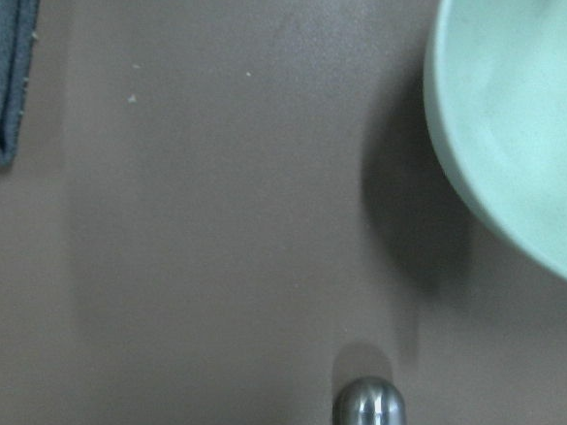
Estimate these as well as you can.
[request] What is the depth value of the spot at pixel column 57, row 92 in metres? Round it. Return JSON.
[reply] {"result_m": 0.18}
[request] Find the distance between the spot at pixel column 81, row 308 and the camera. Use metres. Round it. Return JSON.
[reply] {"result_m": 0.18}
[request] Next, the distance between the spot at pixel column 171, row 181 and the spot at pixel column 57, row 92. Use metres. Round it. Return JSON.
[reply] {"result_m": 0.06}
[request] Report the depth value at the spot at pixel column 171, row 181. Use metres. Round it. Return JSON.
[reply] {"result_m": 0.18}
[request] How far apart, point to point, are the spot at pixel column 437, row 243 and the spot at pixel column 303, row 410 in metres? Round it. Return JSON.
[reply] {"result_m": 0.09}
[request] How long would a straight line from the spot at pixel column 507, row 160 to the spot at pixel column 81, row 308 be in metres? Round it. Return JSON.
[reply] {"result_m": 0.18}
